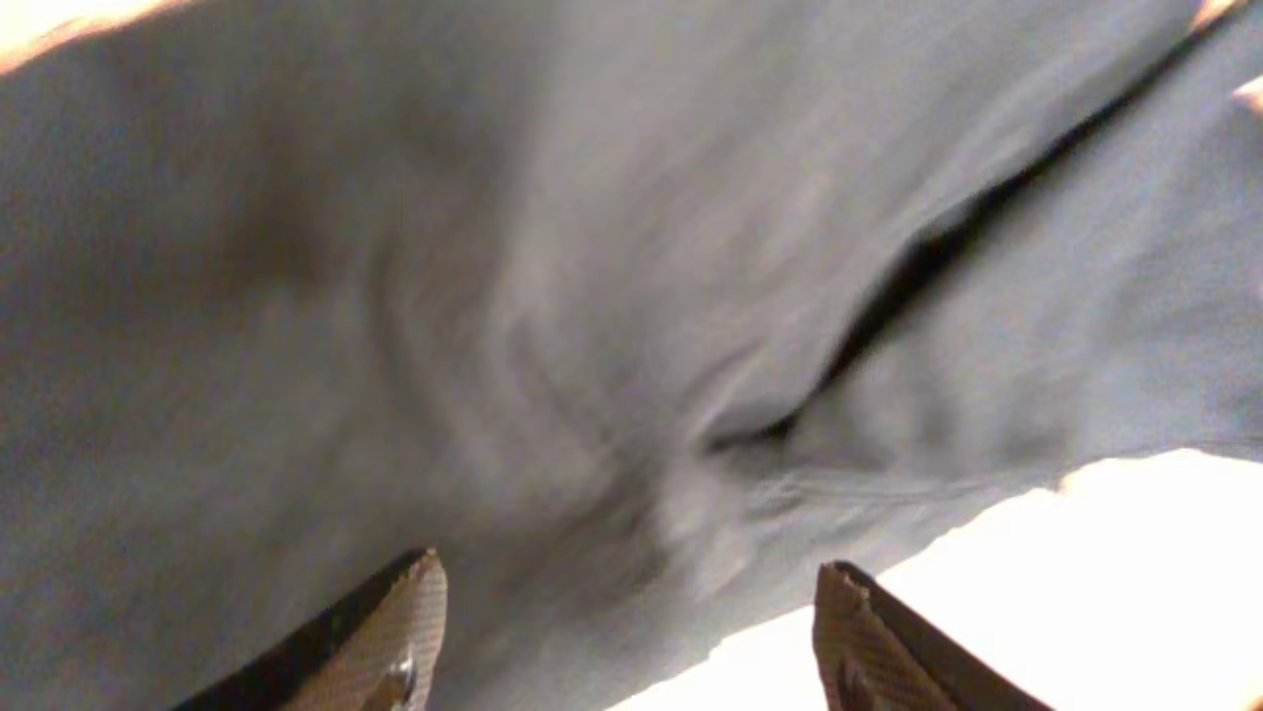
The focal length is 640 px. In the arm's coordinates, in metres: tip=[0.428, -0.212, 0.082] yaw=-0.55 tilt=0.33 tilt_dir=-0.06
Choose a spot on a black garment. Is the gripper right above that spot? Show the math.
Black garment: pixel (466, 263)
Where the gripper would land: (538, 388)
Gap right in the image ≈ -0.017 m
Gap up in the image ≈ 0.035 m
Image right, in the arm's axes = (cos(yaw), sin(yaw)) = (cos(-0.55), sin(-0.55)) = (0.853, -0.523)
Image up, in the arm's axes = (-sin(yaw), cos(yaw)) = (0.523, 0.853)
Move = gap right × image right + gap up × image up = -0.017 × (0.853, -0.523) + 0.035 × (0.523, 0.853) = (0.004, 0.039) m
Goal = tip + move = (0.428, -0.212) + (0.004, 0.039) = (0.432, -0.173) m
Distance to move = √(0.004² + 0.039²) = 0.039 m
Lined up (within 0.02 m)? 0.039 ≥ 0.02, so no
